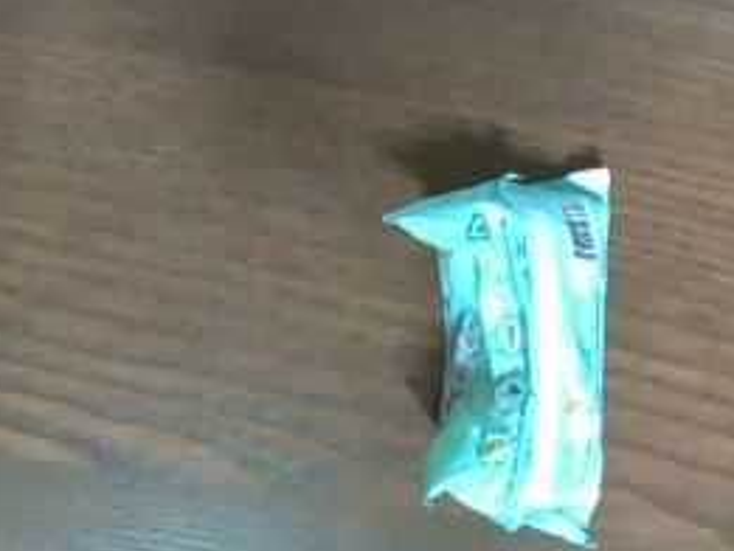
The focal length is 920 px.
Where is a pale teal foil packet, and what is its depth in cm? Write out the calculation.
Location: (516, 231)
Edge pixels: (497, 181), (497, 521)
Size in the image = 521 - 181 = 340 px
Real size ~ 10.7 cm
Distance = focal length * real size / size in the image = 920 * 10.7 / 340 = 29.0 cm
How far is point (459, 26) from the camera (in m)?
0.328
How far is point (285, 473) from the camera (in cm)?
31.6
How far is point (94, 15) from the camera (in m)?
0.321
